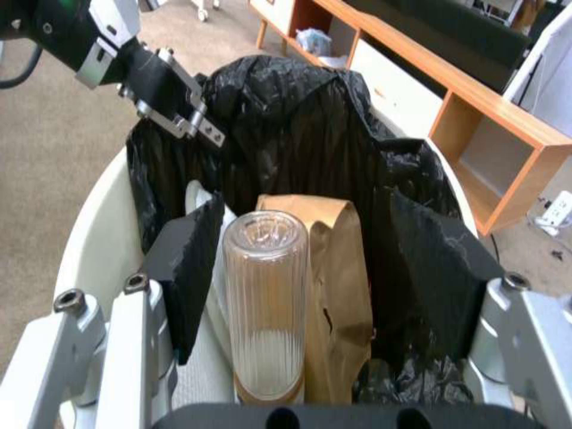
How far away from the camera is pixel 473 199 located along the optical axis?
3.376ft

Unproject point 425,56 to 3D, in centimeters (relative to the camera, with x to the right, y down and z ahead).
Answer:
(56.8, -49.7, 118.3)

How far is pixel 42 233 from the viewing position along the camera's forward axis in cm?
63.4

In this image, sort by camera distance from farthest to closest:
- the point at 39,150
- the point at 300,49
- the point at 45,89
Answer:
1. the point at 300,49
2. the point at 45,89
3. the point at 39,150

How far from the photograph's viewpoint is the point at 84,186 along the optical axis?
2.456 feet

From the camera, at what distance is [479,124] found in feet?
3.765

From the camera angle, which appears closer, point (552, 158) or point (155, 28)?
point (552, 158)

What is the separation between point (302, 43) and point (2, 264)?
1.409 metres

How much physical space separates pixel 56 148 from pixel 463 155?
1448mm

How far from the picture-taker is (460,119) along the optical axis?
1.068 metres

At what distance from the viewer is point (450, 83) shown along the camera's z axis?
0.972 meters

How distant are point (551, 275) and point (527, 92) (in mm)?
2548

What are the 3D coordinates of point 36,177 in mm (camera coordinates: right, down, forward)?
(-627, -76, 720)

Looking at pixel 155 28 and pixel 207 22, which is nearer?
pixel 155 28

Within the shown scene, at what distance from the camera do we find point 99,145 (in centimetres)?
86.4

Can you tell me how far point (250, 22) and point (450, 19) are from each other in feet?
4.900

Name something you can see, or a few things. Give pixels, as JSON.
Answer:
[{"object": "tan paper box", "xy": [342, 280]}, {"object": "clear ribbed bottle", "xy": [266, 298]}]

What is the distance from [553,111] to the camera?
113.52 inches
